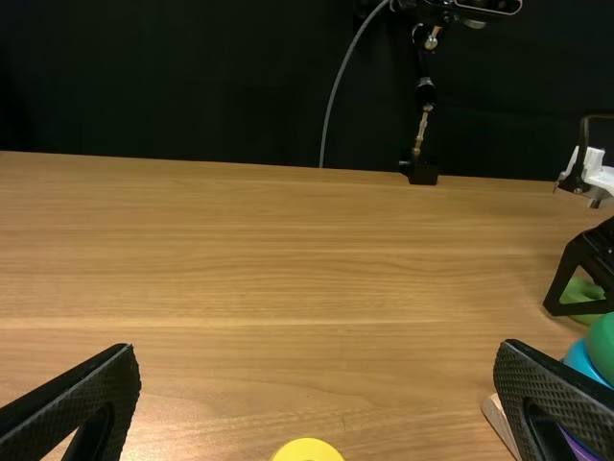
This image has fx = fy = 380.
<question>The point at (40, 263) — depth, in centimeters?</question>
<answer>34.0 cm</answer>
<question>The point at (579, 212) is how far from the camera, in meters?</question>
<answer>0.578 m</answer>
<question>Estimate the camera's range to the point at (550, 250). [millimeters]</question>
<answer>464 mm</answer>
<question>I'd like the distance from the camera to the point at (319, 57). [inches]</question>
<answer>24.6 in</answer>
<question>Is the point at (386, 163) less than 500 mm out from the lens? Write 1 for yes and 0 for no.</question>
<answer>0</answer>
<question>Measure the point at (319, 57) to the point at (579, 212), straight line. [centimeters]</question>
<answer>48.3 cm</answer>
